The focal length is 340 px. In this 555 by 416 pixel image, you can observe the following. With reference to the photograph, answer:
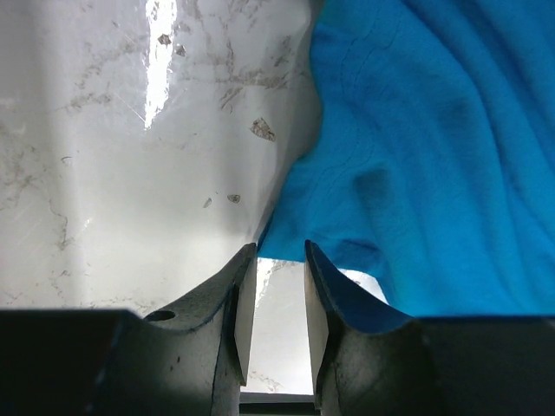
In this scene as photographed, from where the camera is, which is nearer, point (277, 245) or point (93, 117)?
point (93, 117)

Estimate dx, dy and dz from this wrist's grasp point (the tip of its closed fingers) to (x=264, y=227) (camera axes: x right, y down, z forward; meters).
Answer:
(-0.007, -0.010, 0.008)

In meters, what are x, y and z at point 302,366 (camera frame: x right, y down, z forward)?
(0.014, 0.113, 0.243)

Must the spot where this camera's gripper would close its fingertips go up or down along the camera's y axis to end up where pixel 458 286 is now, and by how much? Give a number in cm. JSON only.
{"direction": "down", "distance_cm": 2.4}

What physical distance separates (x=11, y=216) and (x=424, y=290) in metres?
0.20

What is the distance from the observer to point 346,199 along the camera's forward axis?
150 millimetres

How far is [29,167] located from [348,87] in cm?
12.3

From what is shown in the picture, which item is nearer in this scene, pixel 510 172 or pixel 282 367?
pixel 510 172

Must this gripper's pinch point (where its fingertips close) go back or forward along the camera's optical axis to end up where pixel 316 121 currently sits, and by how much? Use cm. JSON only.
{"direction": "back", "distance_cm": 2.2}

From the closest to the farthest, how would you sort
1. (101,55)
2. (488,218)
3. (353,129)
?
(101,55) < (353,129) < (488,218)

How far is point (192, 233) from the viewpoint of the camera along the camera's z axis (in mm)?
156

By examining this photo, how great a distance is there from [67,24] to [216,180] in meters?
0.07

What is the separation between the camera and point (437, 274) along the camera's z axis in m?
0.18

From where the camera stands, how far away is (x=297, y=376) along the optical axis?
0.832 ft

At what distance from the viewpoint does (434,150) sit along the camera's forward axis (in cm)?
13.6

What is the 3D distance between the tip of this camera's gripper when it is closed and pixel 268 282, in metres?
0.04

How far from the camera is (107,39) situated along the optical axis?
0.10 m

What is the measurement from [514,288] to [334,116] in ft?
0.49

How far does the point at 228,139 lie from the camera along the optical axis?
128 millimetres

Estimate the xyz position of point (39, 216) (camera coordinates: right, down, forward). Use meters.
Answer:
(-0.103, 0.003, 0.142)

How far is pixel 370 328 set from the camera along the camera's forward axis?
2.57 inches

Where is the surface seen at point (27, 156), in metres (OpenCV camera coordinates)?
(-0.095, -0.020, 0.125)

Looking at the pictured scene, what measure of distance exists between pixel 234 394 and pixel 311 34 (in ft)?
0.35

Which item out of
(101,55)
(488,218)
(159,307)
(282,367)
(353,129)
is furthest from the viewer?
(282,367)

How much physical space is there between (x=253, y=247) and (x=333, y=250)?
44mm

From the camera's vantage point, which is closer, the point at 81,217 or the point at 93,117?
the point at 93,117

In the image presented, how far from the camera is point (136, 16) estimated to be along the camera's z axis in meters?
0.10
